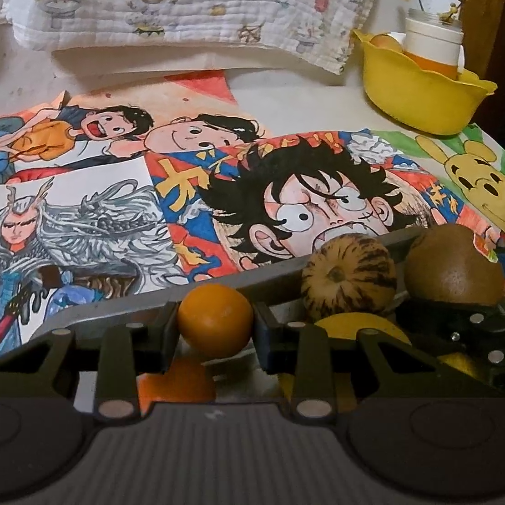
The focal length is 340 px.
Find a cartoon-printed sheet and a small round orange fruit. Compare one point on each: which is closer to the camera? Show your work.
Cartoon-printed sheet: pixel (185, 111), depth ≈ 36.7 cm
Small round orange fruit: pixel (215, 315), depth ≈ 13.2 cm
Depths: 13.2 < 36.7
Closer: small round orange fruit
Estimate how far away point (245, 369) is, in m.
0.160
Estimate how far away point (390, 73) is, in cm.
34.5
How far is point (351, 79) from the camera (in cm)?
46.8
